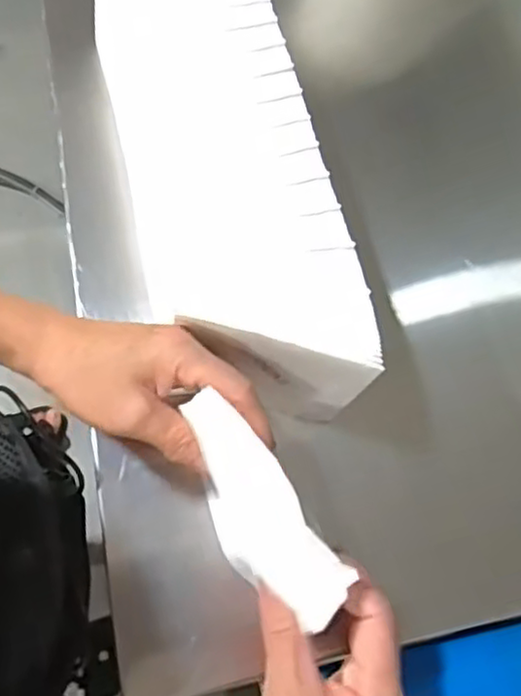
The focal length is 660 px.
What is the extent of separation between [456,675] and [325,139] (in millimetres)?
597

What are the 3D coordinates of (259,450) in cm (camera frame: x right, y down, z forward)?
(-0.2, 4.7, 34.8)

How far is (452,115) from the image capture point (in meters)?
0.736

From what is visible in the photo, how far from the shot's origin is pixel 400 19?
730 mm

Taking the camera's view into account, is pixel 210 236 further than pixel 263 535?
Yes

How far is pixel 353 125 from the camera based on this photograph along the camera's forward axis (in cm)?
82.2

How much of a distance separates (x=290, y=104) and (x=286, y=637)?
0.435 meters

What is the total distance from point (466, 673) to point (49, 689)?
0.816 feet

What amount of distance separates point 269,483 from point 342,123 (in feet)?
1.985

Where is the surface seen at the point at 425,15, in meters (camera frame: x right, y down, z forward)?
(0.191, -0.384, 0.725)

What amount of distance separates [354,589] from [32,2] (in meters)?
1.589

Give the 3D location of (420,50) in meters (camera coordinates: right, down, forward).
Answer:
(0.192, -0.358, 0.762)

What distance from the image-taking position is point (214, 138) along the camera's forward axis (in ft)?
1.799

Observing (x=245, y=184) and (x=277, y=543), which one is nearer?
(x=277, y=543)

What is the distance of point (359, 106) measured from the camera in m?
0.818

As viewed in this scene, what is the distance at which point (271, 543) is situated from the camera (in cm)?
34.1

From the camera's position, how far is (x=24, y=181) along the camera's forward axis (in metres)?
1.464

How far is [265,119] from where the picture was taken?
0.572 m

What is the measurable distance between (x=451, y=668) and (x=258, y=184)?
14.52 inches

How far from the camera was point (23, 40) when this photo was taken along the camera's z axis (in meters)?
1.480
